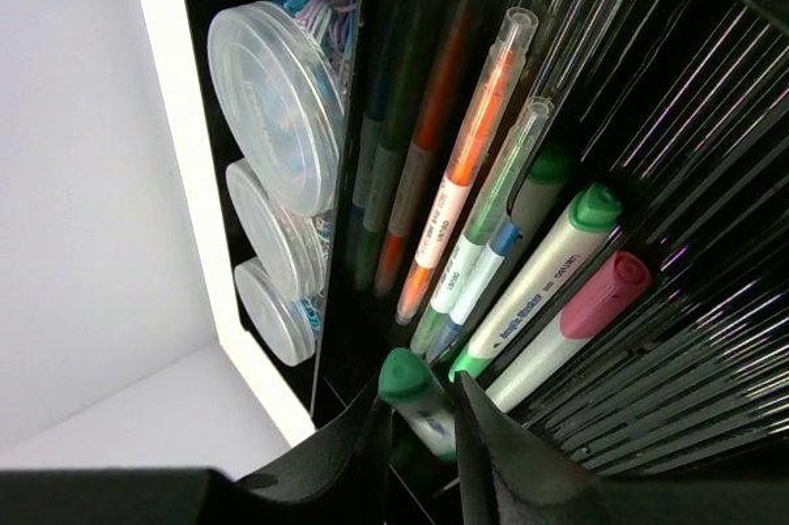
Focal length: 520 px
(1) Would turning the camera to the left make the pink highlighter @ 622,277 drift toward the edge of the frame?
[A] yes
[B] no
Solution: A
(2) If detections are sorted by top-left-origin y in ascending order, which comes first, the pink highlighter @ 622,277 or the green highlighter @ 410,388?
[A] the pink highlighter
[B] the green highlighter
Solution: A
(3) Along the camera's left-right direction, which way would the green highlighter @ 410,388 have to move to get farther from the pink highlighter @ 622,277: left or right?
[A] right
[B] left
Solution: B
